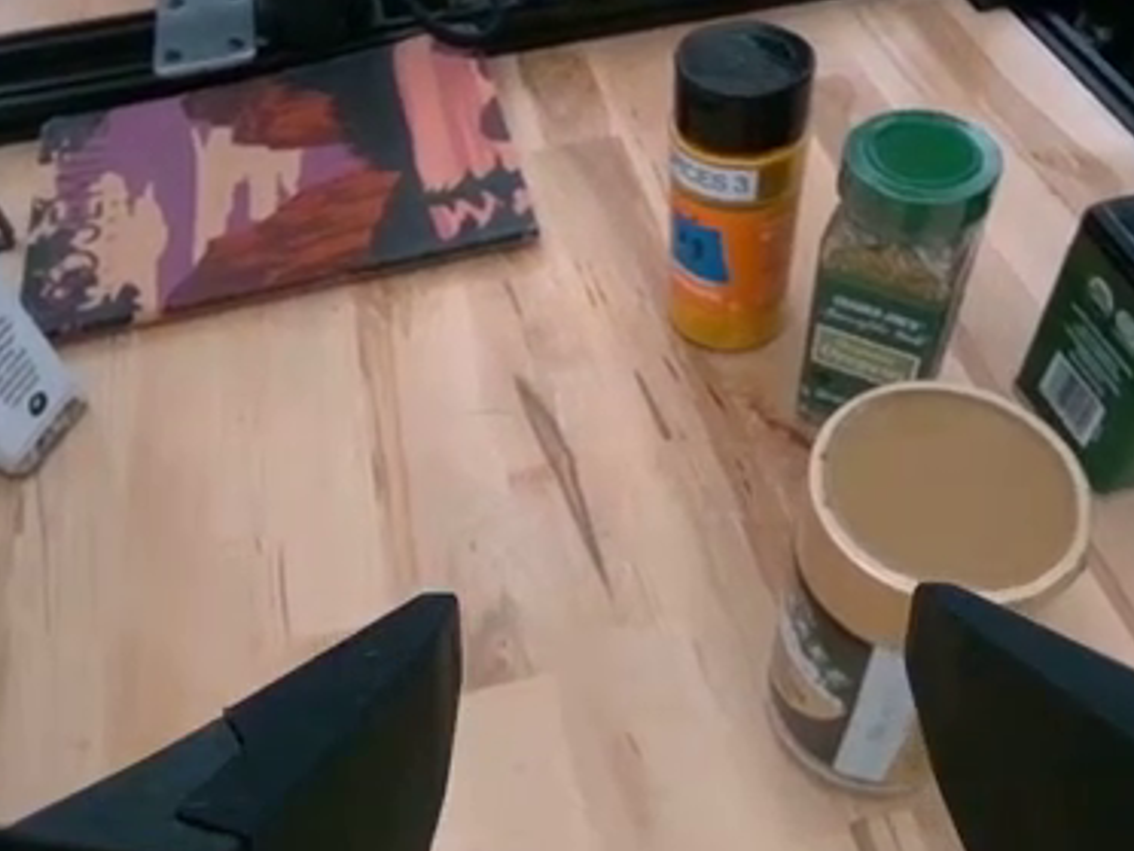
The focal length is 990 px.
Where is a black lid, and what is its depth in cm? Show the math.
Pixel: (745, 59)
Opposite edges: (675, 88), (809, 88)
Size in the image = 809 - 675 = 134 px
True size ~ 4.1 cm
Distance = focal length * true size / size in the image = 990 * 4.1 / 134 = 30.3 cm
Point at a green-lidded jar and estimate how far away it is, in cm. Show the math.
Pixel: (922, 160)
Opposite edges: (821, 253), (962, 290)
Size in the image = sqrt((962 - 821)**2 + (290 - 253)**2) = 146 px
True size ~ 4.3 cm
Distance = focal length * true size / size in the image = 990 * 4.3 / 146 = 29.2 cm
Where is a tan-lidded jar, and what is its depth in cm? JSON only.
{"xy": [943, 480], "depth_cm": 21.3}
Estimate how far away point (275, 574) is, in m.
0.329
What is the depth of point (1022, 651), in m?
0.086
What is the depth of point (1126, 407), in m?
0.308
